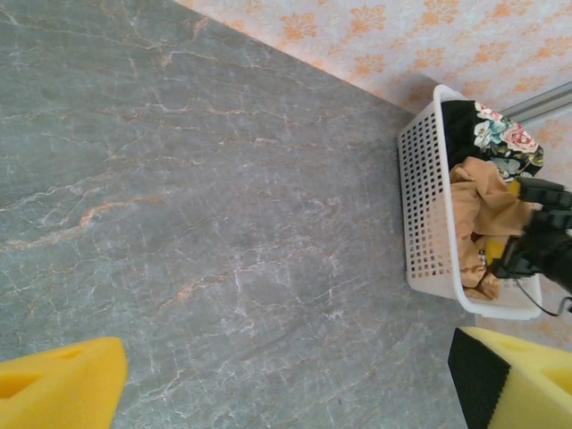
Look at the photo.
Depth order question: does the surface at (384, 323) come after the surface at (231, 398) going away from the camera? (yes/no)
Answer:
Yes
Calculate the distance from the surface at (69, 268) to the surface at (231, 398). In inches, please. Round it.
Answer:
About 8 inches
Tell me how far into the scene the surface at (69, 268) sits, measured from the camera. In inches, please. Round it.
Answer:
About 12 inches
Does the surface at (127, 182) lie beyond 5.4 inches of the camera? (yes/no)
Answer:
Yes
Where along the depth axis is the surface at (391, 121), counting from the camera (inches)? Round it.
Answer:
About 25 inches
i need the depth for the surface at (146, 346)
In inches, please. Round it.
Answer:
About 12 inches
